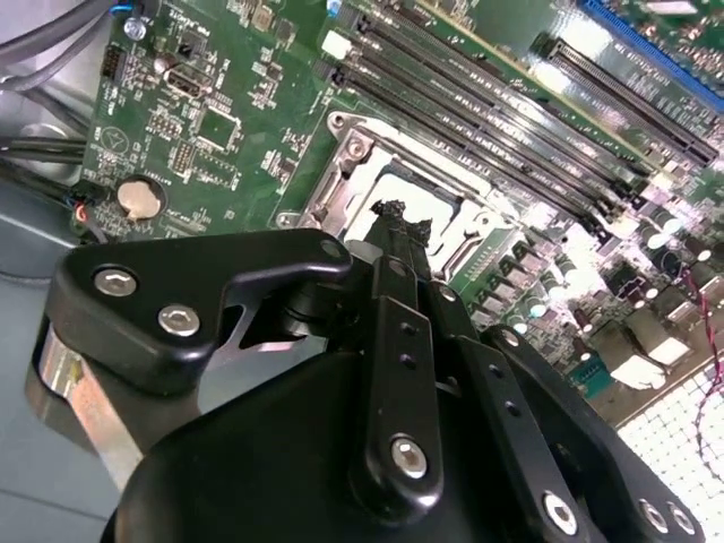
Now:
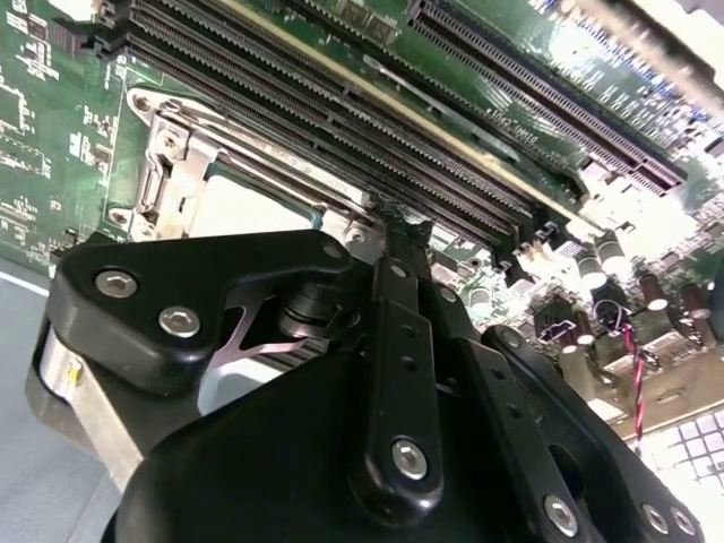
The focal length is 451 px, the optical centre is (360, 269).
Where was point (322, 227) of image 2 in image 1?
[459, 214]
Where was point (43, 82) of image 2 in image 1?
[261, 111]
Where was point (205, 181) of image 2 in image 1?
[376, 180]
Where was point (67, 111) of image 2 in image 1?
[271, 133]
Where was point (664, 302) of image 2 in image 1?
[708, 253]
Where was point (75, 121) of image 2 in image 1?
[275, 140]
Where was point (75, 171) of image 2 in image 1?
[258, 182]
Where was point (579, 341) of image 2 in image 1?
[648, 295]
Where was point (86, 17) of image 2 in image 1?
[343, 55]
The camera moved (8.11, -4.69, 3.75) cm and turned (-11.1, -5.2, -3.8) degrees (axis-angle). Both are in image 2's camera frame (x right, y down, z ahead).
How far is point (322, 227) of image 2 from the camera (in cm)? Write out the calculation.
Same point in image 1: (459, 214)
Lens distortion: small
Without the rotation = (459, 214) rotated by (11.1, 5.2, 3.8) degrees = (515, 128)
Disparity in x = 515 - 322 = 193 px
Pixels from centre = 515 - 360 = 155 px
Depth = (focal length * move right - pixels from centre * move ahead) / disparity = (451 * 8.11 - 155 * 3.75) / 193 = (3657.61 - 581.25) / 193 = 3076.36 / 193 = 15.9 cm
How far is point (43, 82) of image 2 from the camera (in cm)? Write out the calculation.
Same point in image 1: (261, 111)
Lens distortion: small
Without the rotation = (261, 111) rotated by (11.1, 5.2, 3.8) degrees = (311, 2)
Disparity in x = 311 - 43 = 268 px
Pixels from centre = 311 - 360 = -49 px
Depth = (focal length * move right - pixels from centre * move ahead) / disparity = (451 * 8.11 - (-49) * 3.75) / 268 = (3657.61 - (-183.75)) / 268 = 3841.36 / 268 = 14.3 cm
